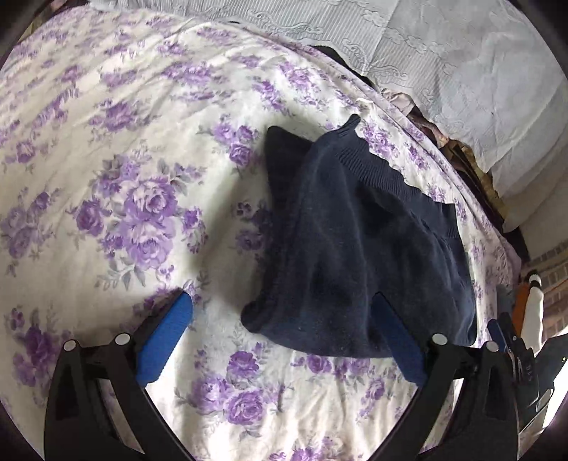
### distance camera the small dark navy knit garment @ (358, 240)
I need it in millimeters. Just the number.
152

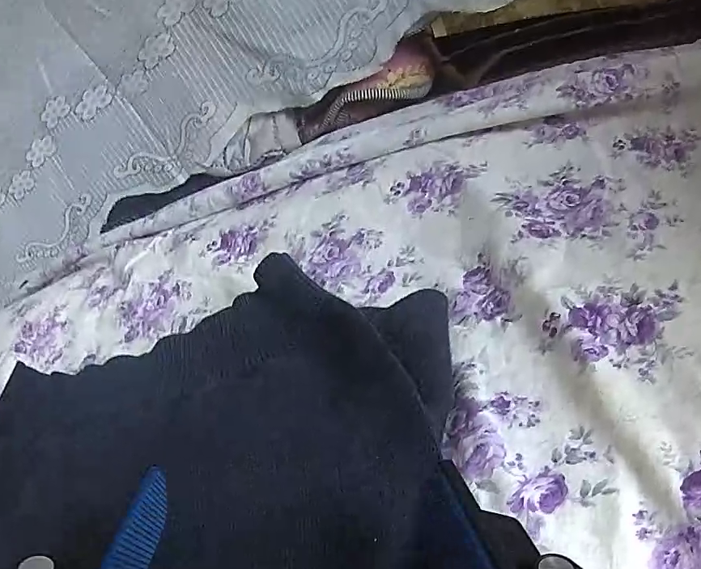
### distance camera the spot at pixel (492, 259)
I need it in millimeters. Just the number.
263

